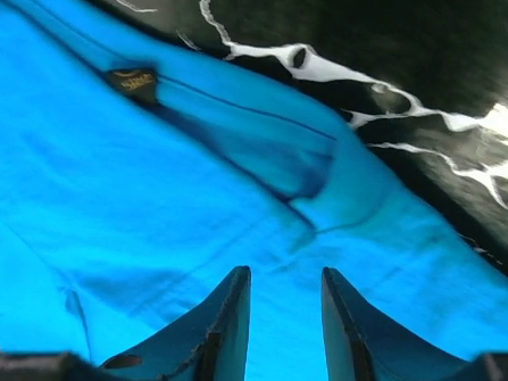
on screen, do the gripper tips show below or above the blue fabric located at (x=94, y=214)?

below

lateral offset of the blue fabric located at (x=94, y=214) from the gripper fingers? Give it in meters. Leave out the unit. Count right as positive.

-0.09

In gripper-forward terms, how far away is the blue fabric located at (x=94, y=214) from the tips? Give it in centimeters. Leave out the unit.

5

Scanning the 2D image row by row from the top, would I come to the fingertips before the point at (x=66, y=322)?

yes

